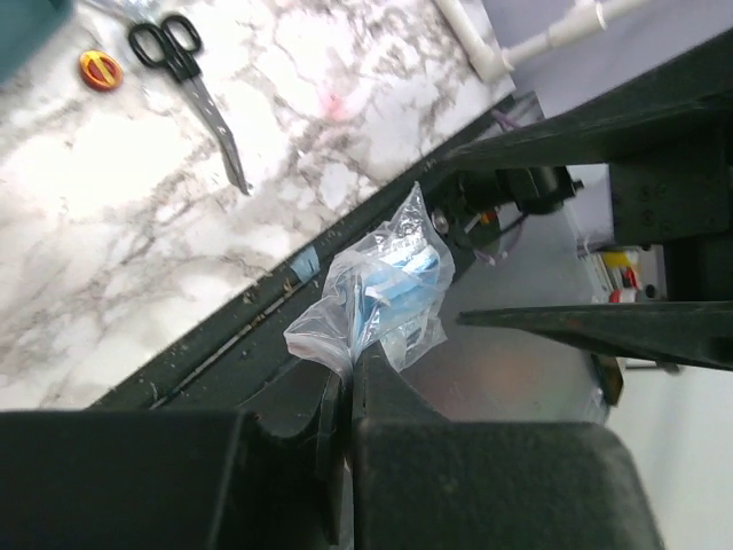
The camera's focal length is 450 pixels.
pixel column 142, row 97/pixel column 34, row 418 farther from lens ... Pixel column 142, row 97.
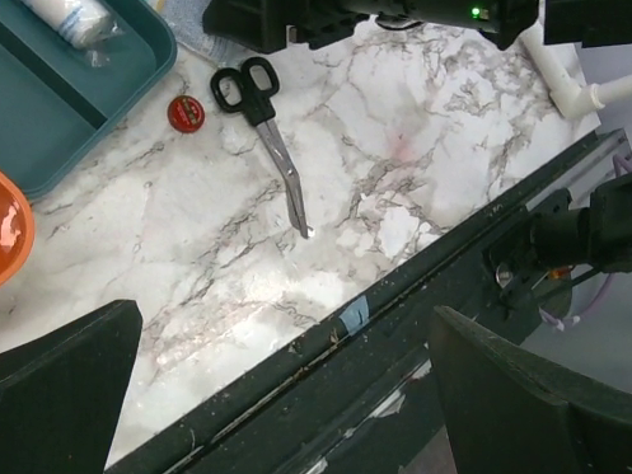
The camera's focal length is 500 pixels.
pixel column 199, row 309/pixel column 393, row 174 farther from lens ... Pixel column 393, row 174.
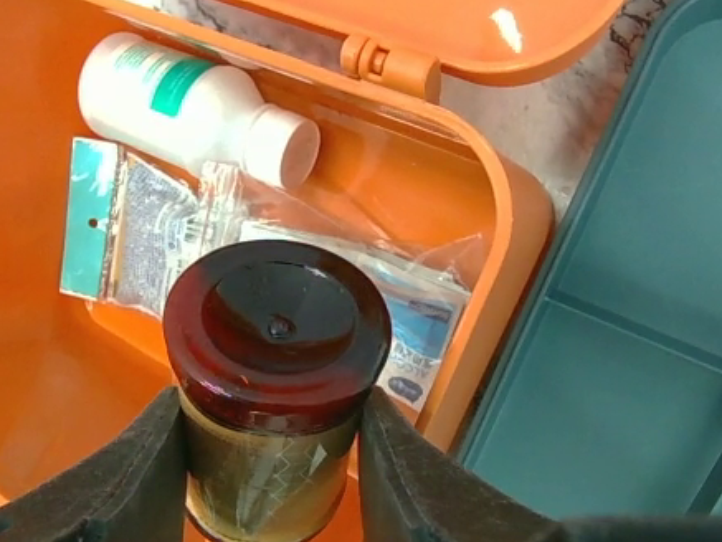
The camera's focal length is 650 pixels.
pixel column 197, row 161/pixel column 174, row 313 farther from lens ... Pixel column 197, row 161.
